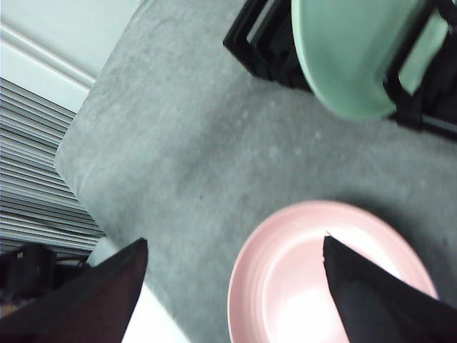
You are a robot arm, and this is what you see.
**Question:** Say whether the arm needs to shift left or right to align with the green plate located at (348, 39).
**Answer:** The answer is right.

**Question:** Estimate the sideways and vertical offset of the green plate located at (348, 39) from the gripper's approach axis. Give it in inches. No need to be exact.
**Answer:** It's 4 in right and 3 in up.

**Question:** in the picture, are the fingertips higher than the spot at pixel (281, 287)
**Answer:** Yes.

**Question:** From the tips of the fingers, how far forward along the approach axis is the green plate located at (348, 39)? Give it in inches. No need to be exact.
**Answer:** 8 in.

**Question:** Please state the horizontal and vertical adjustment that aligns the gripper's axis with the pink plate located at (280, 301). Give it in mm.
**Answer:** Move 49 mm right and 186 mm down.

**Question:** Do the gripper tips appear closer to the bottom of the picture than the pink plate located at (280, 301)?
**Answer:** No.

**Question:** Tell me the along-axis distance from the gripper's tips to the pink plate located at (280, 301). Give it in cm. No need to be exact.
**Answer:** 17 cm.

